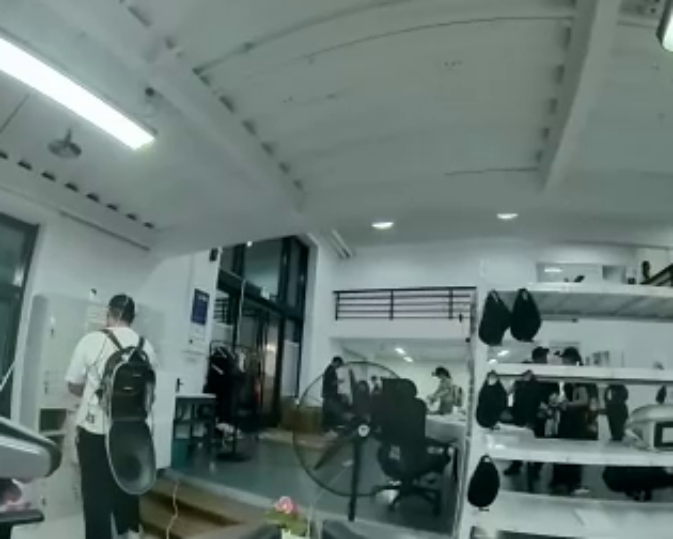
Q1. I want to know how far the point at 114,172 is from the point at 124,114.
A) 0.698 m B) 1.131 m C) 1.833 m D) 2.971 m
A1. B

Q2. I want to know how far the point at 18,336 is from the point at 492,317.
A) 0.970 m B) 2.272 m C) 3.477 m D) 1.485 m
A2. C

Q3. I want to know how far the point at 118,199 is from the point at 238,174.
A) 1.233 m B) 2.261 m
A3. A

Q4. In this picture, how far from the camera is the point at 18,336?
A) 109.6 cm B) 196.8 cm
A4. B

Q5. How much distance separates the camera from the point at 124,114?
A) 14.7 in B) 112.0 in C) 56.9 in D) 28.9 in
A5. C

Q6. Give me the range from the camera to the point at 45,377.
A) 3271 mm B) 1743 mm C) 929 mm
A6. B

